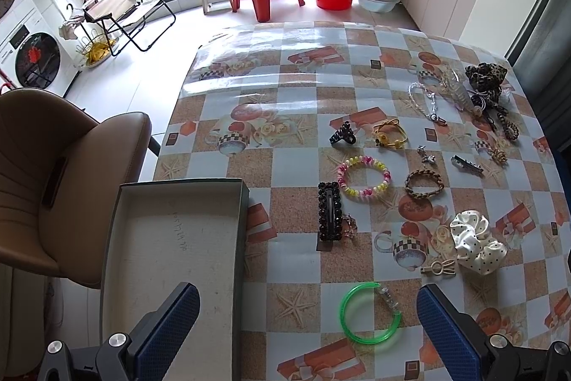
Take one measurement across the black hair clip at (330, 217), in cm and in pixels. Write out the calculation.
Actual size ≈ 7.7 cm
Edges: (329, 182), (331, 240)
Size in the image = √((331 − 329)² + (240 − 182)²) = 58 px
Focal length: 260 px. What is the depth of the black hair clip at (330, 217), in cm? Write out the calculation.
Depth = focal length × actual size / size in the image = 260 × 7.7 / 58 = 34.5 cm
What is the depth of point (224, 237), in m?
0.318
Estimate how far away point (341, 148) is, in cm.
36.4
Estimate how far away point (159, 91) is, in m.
1.166
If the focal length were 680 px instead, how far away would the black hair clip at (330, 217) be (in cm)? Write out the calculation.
Depth = focal length × actual size / size in the image = 680 × 7.7 / 58 = 90.3 cm
